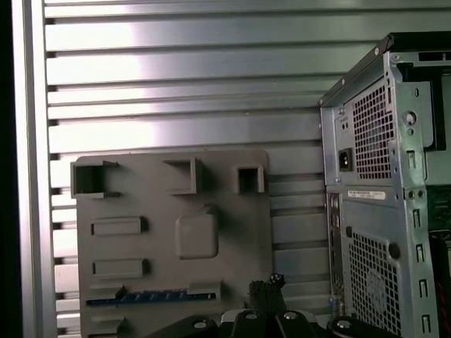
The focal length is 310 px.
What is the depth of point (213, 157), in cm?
35.7
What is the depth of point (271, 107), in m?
0.367
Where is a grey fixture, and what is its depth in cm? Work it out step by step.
Location: (231, 247)
Edges: (77, 249), (271, 237)
Apparent size = sqrt((271 - 77)^2 + (249 - 237)^2) = 194 px
Real size: about 21.9 cm
Depth = focal length * real size / apparent size = 310 * 21.9 / 194 = 35.0 cm
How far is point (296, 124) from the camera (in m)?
0.367
